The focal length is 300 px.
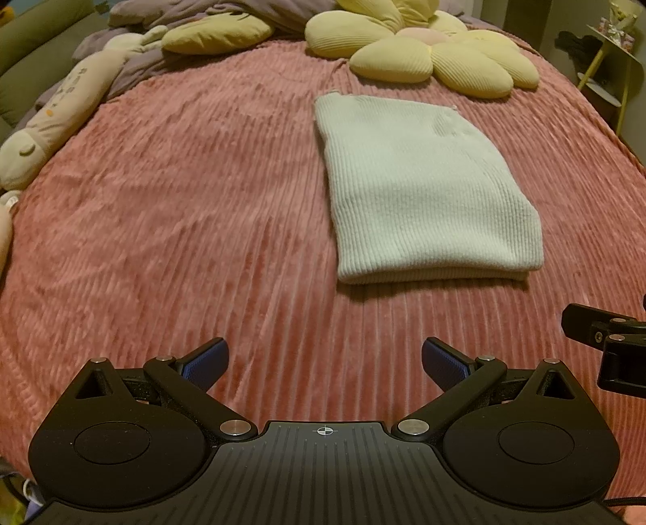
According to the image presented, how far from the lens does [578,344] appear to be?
215 millimetres

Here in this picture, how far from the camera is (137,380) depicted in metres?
0.082

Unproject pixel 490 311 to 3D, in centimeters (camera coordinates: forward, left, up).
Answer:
(24.3, -15.1, -4.0)

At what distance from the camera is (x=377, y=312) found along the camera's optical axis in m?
0.253

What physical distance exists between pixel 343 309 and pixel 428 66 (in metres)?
0.474

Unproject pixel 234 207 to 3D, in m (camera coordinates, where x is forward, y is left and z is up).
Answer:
(0.338, 0.104, 0.069)

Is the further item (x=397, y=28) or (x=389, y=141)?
(x=397, y=28)

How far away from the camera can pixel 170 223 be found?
0.325 m

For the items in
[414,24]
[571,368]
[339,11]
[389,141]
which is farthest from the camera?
[414,24]

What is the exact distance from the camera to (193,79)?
21.62 inches

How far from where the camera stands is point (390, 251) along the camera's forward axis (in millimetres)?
239

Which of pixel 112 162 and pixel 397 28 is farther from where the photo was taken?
pixel 397 28

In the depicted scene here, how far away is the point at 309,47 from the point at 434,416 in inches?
29.97

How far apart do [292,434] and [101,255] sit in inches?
14.53

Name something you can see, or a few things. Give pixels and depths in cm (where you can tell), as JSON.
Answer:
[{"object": "white ribbed knit garment", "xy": [427, 189], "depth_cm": 25.5}, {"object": "pink bedspread", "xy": [181, 201], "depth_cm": 34.4}, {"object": "long plush toy", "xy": [53, 125]}]

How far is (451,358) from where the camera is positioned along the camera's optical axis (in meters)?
0.111

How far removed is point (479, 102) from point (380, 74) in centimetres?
18.4

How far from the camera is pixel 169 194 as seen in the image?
35.1cm
